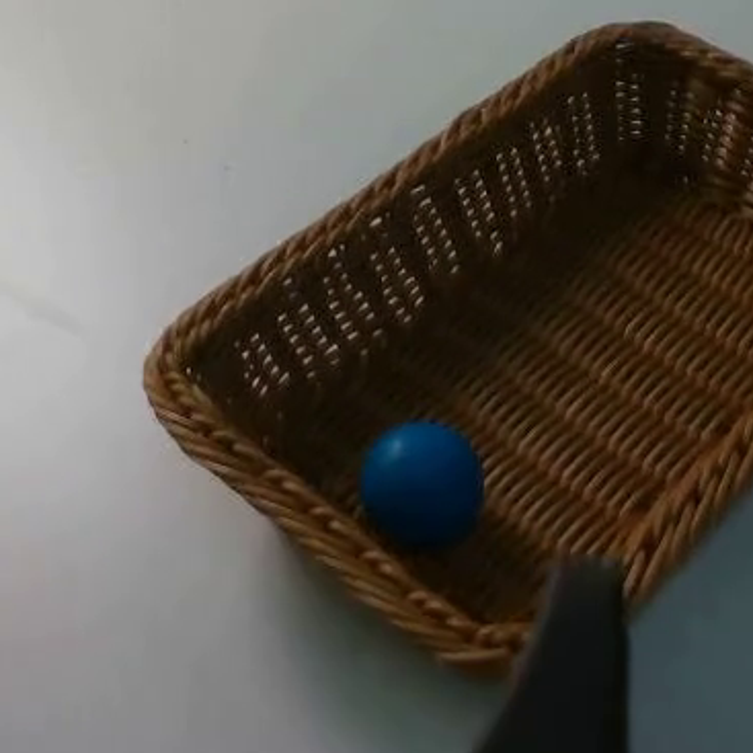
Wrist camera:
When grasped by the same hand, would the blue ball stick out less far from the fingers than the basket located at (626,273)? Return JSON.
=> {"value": "yes"}
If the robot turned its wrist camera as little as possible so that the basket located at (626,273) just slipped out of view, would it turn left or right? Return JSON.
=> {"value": "left"}
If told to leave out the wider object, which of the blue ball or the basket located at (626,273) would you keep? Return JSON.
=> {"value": "the blue ball"}
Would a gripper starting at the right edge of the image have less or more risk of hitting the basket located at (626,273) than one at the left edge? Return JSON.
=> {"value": "more"}
